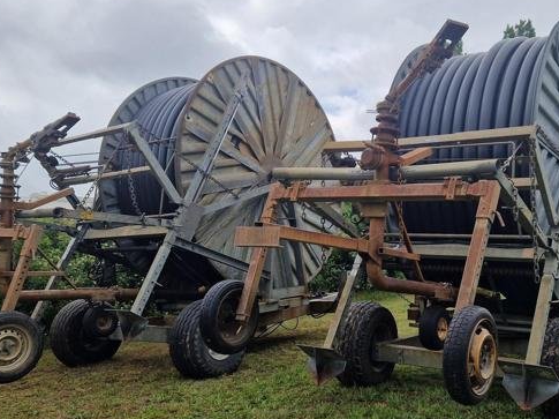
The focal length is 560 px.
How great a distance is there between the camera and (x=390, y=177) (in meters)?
4.04

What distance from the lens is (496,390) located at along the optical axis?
4.81 m

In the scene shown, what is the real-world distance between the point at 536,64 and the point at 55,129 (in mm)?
5993

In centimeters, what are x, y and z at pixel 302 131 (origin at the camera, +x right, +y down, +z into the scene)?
(38, -122, 882)

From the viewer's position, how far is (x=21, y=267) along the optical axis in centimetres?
589

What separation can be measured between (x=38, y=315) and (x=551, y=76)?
6138 millimetres

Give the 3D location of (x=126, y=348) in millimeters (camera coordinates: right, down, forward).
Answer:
(-2114, 1939, 8087)

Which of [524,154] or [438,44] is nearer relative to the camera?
[524,154]

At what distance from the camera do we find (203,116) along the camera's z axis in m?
7.52

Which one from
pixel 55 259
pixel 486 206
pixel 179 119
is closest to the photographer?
pixel 486 206

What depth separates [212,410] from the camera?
4709 mm

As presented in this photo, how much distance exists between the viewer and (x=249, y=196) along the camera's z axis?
779cm

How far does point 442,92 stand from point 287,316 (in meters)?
3.59

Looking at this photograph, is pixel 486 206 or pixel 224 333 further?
pixel 224 333

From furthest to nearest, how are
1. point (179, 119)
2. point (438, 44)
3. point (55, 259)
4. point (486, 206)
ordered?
point (55, 259)
point (179, 119)
point (438, 44)
point (486, 206)

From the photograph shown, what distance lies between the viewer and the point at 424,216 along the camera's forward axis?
5761 mm

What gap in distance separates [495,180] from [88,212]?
4.83m

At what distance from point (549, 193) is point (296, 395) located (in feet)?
9.23

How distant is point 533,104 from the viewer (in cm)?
489

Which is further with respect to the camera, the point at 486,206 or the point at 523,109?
the point at 523,109

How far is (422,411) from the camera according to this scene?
14.0 ft

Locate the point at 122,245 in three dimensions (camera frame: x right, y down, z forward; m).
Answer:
(-2.21, 0.52, 8.37)

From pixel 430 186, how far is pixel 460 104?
2160 mm
